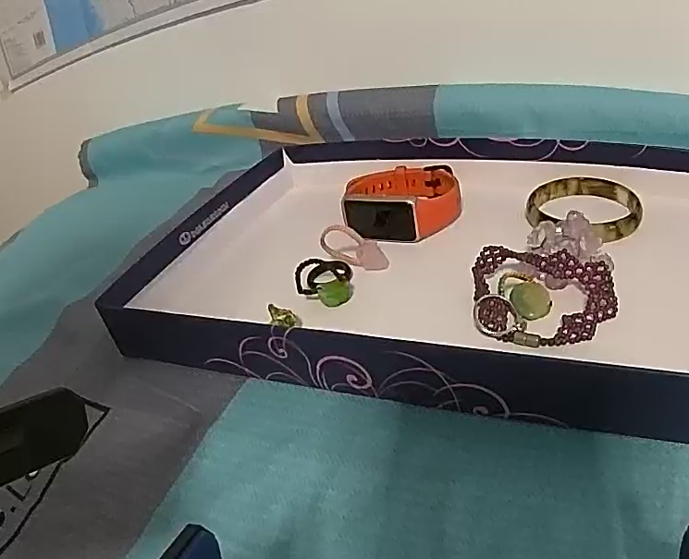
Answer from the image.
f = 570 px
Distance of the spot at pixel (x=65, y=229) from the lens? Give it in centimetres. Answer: 47.8 cm.
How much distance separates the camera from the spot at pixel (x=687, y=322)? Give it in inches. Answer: Its depth is about 7.8 in.
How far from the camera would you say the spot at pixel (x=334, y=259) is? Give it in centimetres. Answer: 29.8 cm from the camera.
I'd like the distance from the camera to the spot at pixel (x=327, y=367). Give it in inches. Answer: Approximately 8.2 in.
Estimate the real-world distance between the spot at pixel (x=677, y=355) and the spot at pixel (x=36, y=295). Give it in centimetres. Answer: The distance is about 40.1 cm.
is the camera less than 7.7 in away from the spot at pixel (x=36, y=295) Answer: no
